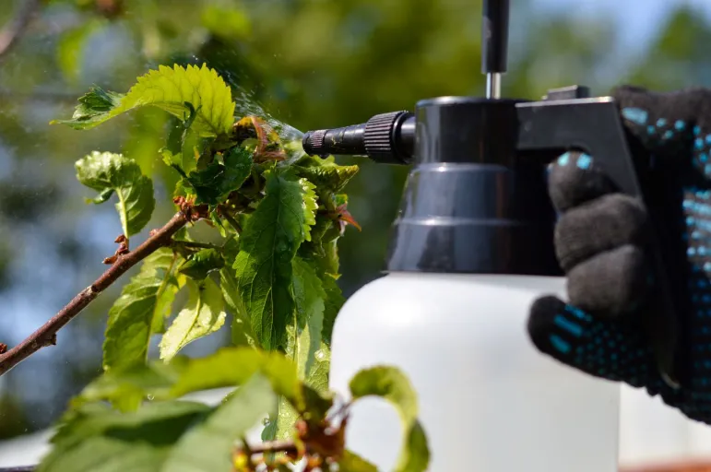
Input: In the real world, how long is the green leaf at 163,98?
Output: approximately 0.081 metres
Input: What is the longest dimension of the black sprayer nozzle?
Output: approximately 0.048 metres
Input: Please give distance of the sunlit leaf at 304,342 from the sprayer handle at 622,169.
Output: approximately 0.178 metres
